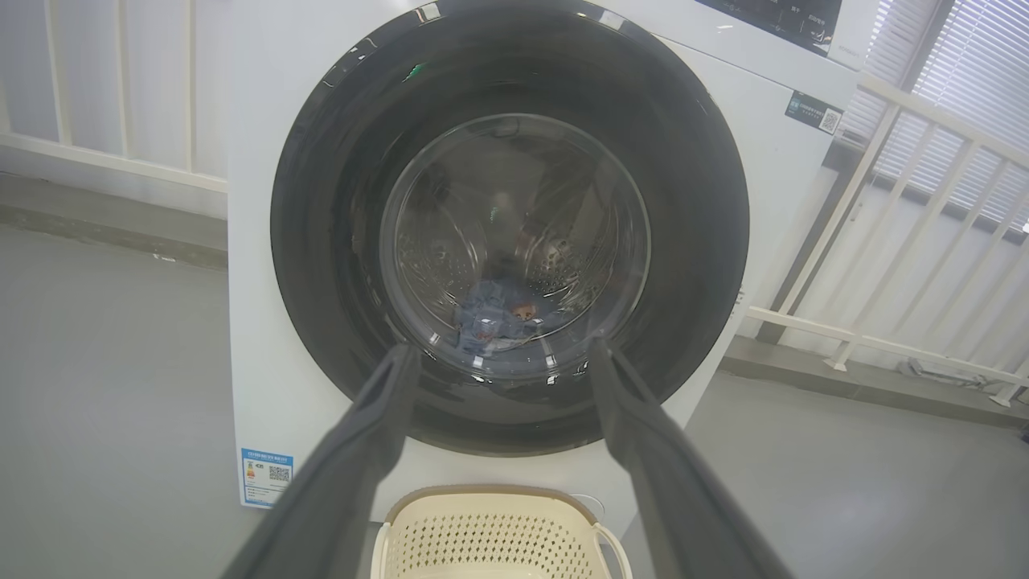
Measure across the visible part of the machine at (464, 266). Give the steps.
Physical span ≈ 59.1 cm
Edge pixels: (230, 266), (765, 266)
Span in pixels = 765 − 230 = 535 px
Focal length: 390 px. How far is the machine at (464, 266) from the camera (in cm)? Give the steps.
Depth = focal length × physical span / span in pixels = 390 × 59.1 / 535 = 43.1 cm
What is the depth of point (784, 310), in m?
1.507
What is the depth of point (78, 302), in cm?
86.9
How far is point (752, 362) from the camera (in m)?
1.444
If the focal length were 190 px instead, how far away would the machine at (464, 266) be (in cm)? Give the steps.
Depth = focal length × physical span / span in pixels = 190 × 59.1 / 535 = 21.0 cm
